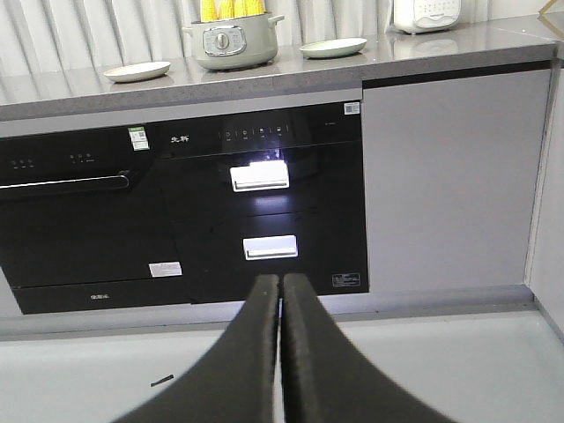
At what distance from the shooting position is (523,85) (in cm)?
107.8

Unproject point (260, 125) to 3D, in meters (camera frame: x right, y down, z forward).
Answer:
(-0.057, -0.197, 1.173)

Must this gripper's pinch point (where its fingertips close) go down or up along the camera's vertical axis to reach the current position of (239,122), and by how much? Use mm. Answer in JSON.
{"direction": "up", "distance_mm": 236}

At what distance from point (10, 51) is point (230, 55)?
1111mm

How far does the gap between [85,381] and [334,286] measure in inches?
32.28

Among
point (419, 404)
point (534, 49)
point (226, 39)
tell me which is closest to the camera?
point (419, 404)

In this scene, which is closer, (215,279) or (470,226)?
(470,226)

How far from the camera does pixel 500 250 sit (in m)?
1.302

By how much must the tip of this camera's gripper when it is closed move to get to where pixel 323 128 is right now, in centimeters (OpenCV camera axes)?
(11.3, -21.9, 104.7)

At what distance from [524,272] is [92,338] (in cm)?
142.9

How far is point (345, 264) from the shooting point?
53.55 inches

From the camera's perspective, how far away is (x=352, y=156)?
1.198 metres

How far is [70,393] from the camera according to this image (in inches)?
51.39

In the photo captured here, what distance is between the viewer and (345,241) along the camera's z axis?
132.1 centimetres

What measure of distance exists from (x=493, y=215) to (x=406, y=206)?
246mm

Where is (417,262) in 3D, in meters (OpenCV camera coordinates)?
(0.415, 0.195, 1.339)

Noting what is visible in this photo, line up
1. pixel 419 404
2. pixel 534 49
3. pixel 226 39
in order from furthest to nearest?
1. pixel 226 39
2. pixel 534 49
3. pixel 419 404

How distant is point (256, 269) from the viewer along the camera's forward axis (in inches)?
54.57

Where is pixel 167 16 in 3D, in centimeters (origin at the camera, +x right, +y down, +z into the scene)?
(-42.7, -68.6, 164.5)

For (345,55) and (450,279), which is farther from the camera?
(450,279)

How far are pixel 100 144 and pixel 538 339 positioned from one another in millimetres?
1364

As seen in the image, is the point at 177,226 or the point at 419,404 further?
the point at 177,226

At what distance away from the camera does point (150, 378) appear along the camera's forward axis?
132.2cm

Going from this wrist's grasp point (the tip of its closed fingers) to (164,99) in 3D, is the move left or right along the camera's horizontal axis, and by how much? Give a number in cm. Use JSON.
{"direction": "left", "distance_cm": 30.7}

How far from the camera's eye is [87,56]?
173.6cm

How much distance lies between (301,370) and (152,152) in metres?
1.218

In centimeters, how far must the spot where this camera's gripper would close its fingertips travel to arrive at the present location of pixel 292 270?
127.6
